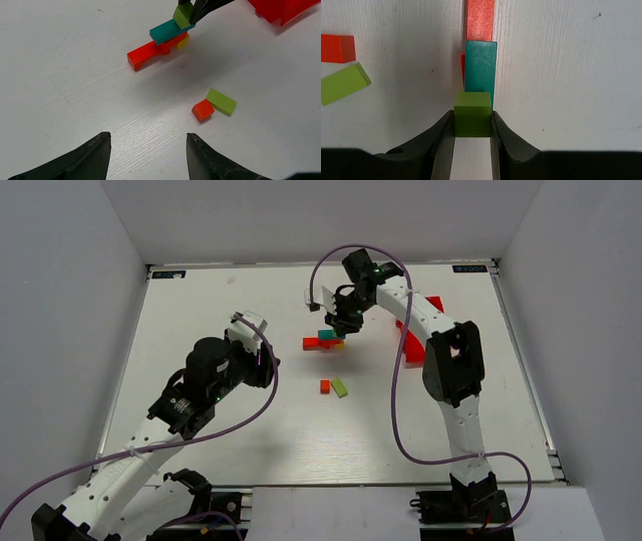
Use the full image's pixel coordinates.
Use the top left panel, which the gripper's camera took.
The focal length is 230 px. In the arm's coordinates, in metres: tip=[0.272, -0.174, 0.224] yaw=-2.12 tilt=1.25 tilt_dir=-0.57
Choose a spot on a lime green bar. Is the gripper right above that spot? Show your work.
Lime green bar: at (221, 101)
Going straight down, the gripper lands at: (142, 172)
Offset right in the picture ≈ 0.128 m
Offset up in the picture ≈ 0.115 m
Picture right, in the arm's axes = (cos(yaw), sin(yaw)) = (cos(-2.12), sin(-2.12)) = (-0.522, -0.853)
Picture up, in the arm's axes = (-sin(yaw), cos(yaw)) = (0.853, -0.522)
Move = offset right × picture right + offset up × picture up = 0.128 × (-0.522, -0.853) + 0.115 × (0.853, -0.522) = (0.031, -0.169) m
Target = tip + move = (0.272, -0.174) + (0.031, -0.169) = (0.303, -0.343) m
Distance to move = √(0.031² + (-0.169)²) = 0.172 m
Lined up (within 0.02 m)? 0.172 ≥ 0.02, so no
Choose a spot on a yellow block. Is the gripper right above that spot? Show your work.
Yellow block: at (183, 42)
Going straight down, the gripper lands at: (142, 172)
Offset right in the picture ≈ 0.067 m
Offset up in the picture ≈ 0.227 m
Picture right, in the arm's axes = (cos(yaw), sin(yaw)) = (cos(-2.12), sin(-2.12)) = (-0.522, -0.853)
Picture up, in the arm's axes = (-sin(yaw), cos(yaw)) = (0.853, -0.522)
Move = offset right × picture right + offset up × picture up = 0.067 × (-0.522, -0.853) + 0.227 × (0.853, -0.522) = (0.159, -0.176) m
Target = tip + move = (0.272, -0.174) + (0.159, -0.176) = (0.431, -0.350) m
Distance to move = √(0.159² + (-0.176)²) = 0.237 m
Lined up (within 0.02 m)? 0.237 ≥ 0.02, so no
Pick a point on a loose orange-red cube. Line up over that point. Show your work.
Loose orange-red cube: at (203, 110)
Going straight down, the gripper lands at: (142, 172)
Offset right in the picture ≈ 0.093 m
Offset up in the picture ≈ 0.093 m
Picture right, in the arm's axes = (cos(yaw), sin(yaw)) = (cos(-2.12), sin(-2.12)) = (-0.522, -0.853)
Picture up, in the arm's axes = (-sin(yaw), cos(yaw)) = (0.853, -0.522)
Move = offset right × picture right + offset up × picture up = 0.093 × (-0.522, -0.853) + 0.093 × (0.853, -0.522) = (0.031, -0.128) m
Target = tip + move = (0.272, -0.174) + (0.031, -0.128) = (0.303, -0.302) m
Distance to move = √(0.031² + (-0.128)²) = 0.132 m
Already lined up (within 0.02 m)? 0.132 ≥ 0.02, so no
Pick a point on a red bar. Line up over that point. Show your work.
Red bar: at (145, 55)
Going straight down, the gripper lands at: (142, 172)
Offset right in the picture ≈ 0.000 m
Offset up in the picture ≈ 0.191 m
Picture right, in the arm's axes = (cos(yaw), sin(yaw)) = (cos(-2.12), sin(-2.12)) = (-0.522, -0.853)
Picture up, in the arm's axes = (-sin(yaw), cos(yaw)) = (0.853, -0.522)
Move = offset right × picture right + offset up × picture up = 0.000 × (-0.522, -0.853) + 0.191 × (0.853, -0.522) = (0.163, -0.100) m
Target = tip + move = (0.272, -0.174) + (0.163, -0.100) = (0.435, -0.274) m
Distance to move = √(0.163² + (-0.100)²) = 0.191 m
Already lined up (within 0.02 m)? 0.191 ≥ 0.02, so no
